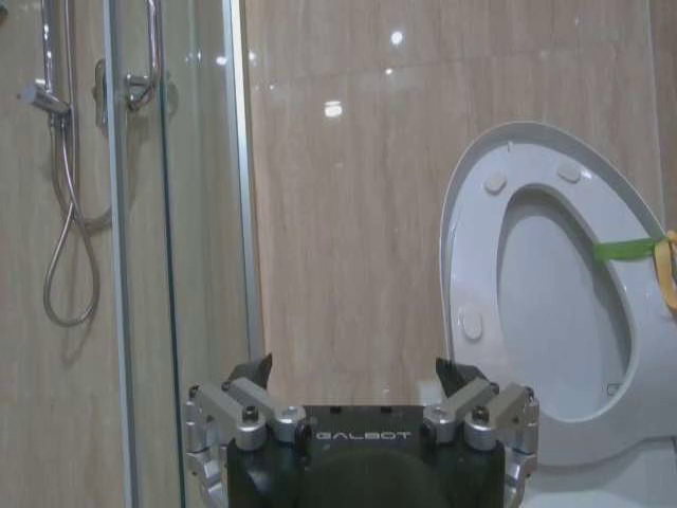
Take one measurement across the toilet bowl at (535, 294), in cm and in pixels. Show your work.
Actual size ≈ 32.9 cm
Edges: (443, 303), (657, 284)
Size in pixels = √((657 − 443)² + (303 − 284)²) = 215 px
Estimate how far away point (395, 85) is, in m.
0.89
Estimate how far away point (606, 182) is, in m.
0.60
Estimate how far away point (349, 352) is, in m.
0.82
